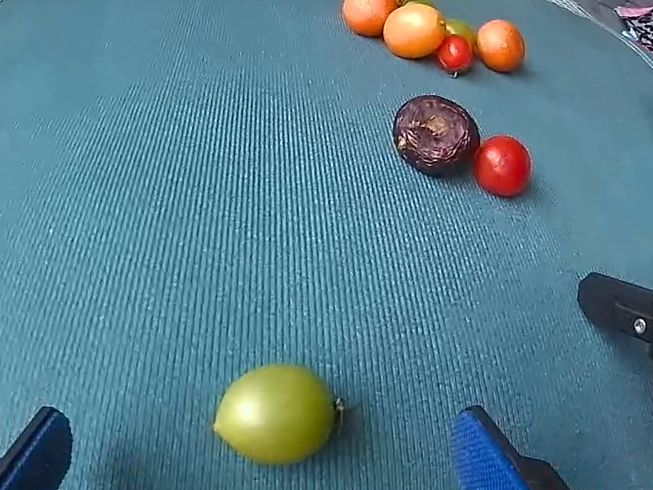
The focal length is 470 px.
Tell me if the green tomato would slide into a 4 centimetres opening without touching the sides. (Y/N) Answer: Y
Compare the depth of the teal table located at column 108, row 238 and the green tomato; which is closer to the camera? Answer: green tomato
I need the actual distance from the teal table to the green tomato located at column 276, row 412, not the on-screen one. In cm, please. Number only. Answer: 9.8
